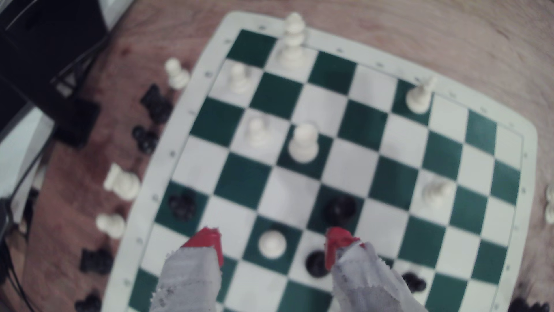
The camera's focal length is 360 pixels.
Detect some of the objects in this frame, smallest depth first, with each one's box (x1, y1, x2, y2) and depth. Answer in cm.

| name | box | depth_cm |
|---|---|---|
| black chess piece | [79, 249, 114, 275] | 22.8 |
| white chess piece | [96, 213, 126, 239] | 24.1 |
| black chess piece | [323, 195, 357, 227] | 24.6 |
| black chess piece | [305, 250, 329, 278] | 24.7 |
| black chess piece | [169, 194, 196, 222] | 24.7 |
| white chess piece | [258, 230, 287, 259] | 24.8 |
| white chess piece | [103, 163, 141, 201] | 24.8 |
| white chess piece | [288, 123, 319, 164] | 25.1 |
| white chess piece | [422, 181, 456, 208] | 25.6 |
| white chess piece | [246, 117, 271, 147] | 26.4 |
| black chess piece | [140, 84, 173, 124] | 26.5 |
| black chess piece | [132, 125, 159, 155] | 26.6 |
| green and white chessboard | [103, 12, 537, 312] | 27.5 |
| white chess piece | [406, 77, 437, 114] | 27.6 |
| white chess piece | [229, 63, 251, 94] | 27.6 |
| white chess piece | [165, 57, 190, 90] | 28.0 |
| white chess piece | [278, 12, 306, 69] | 28.4 |

